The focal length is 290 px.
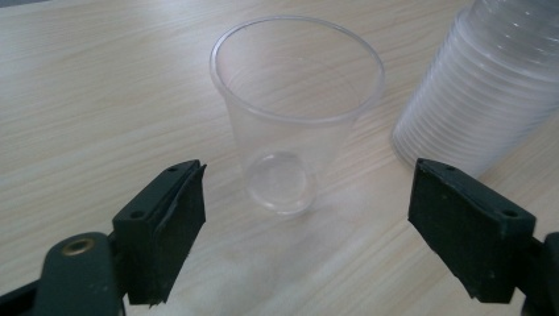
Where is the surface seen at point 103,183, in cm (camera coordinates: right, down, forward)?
(-10.9, 1.6, 17.7)

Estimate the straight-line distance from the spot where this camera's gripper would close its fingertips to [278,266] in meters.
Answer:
0.071

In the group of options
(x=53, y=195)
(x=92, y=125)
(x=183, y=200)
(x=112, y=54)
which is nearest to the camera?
(x=183, y=200)

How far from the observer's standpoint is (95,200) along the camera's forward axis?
0.170 metres

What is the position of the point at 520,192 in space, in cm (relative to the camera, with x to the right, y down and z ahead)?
(17.2, 2.5, 20.1)

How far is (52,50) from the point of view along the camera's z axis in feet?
0.812

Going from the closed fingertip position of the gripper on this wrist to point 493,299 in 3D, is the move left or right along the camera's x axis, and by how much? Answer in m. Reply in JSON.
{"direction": "right", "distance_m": 0.040}

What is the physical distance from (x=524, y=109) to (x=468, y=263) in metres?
0.114

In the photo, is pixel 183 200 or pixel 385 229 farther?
pixel 385 229

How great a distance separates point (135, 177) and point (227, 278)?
0.089 m

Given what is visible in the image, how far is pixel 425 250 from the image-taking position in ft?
0.557

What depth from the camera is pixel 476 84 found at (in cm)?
14.2

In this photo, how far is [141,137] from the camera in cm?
20.1

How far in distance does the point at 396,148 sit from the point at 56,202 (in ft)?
0.740

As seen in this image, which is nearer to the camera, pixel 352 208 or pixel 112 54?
pixel 352 208

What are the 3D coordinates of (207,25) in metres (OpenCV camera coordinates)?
(-0.072, -0.135, 0.291)

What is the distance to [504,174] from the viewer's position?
0.687ft

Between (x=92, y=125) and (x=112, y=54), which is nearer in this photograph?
(x=92, y=125)

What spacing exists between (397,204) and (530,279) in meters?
0.129

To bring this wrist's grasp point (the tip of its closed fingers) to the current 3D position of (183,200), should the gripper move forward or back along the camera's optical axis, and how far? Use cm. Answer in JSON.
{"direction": "back", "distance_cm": 3.1}

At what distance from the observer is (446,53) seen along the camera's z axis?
0.517 feet

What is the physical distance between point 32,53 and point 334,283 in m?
0.302

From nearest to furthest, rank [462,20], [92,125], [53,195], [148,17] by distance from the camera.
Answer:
[462,20], [53,195], [92,125], [148,17]

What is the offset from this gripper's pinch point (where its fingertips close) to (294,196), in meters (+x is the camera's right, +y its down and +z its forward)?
(0.000, 0.019, 0.071)

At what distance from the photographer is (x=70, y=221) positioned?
16.2 centimetres

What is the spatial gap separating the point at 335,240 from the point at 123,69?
0.220 metres

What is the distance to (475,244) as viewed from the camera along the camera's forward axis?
0.069 metres
